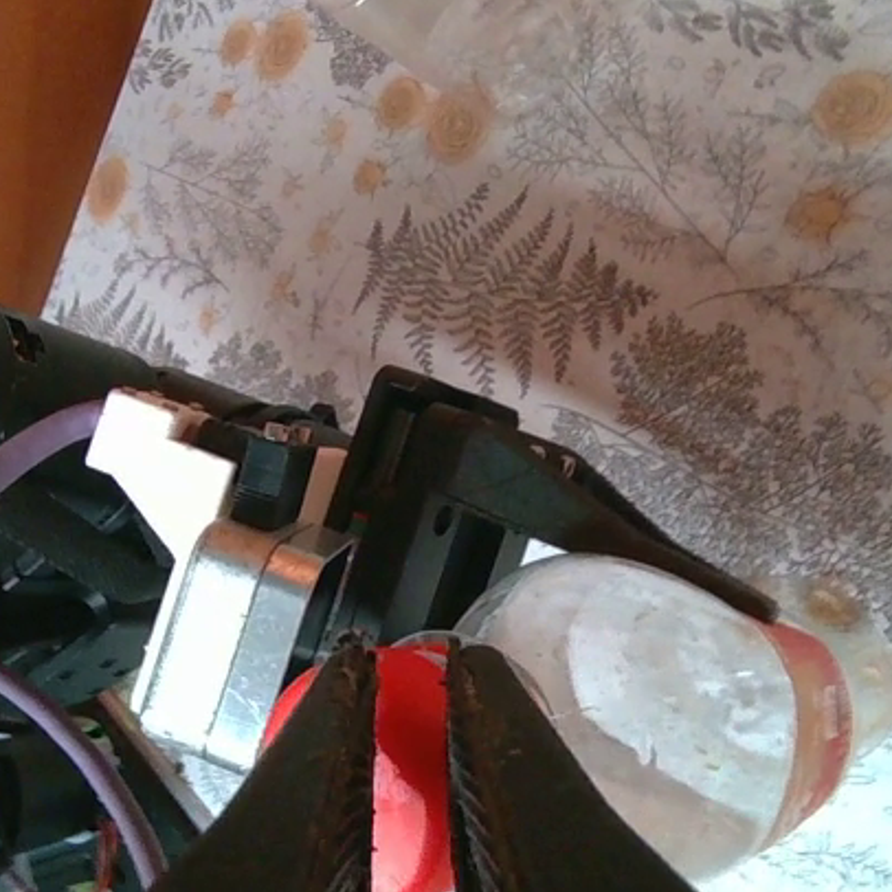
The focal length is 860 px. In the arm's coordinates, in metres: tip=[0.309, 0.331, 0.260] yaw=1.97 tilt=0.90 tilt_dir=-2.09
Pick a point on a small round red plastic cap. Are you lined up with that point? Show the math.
Small round red plastic cap: pixel (409, 778)
Going straight down, the gripper lands at: (683, 640)
Offset right in the image ≈ -0.004 m
Offset up in the image ≈ -0.011 m
Image right, in the arm's axes = (cos(yaw), sin(yaw)) = (cos(1.97), sin(1.97)) = (-0.389, 0.921)
Image up, in the arm's axes = (-sin(yaw), cos(yaw)) = (-0.921, -0.389)
Move = offset right * image right + offset up * image up = -0.004 * (-0.389, 0.921) + (-0.011) * (-0.921, -0.389) = (0.012, 0.001) m
Target = tip + move = (0.309, 0.331) + (0.012, 0.001) = (0.321, 0.332) m
Length of the move = sqrt(0.012^2 + 0.001^2) = 0.012 m
Lined up (within 0.02 m)? 0.012 < 0.02, so yes
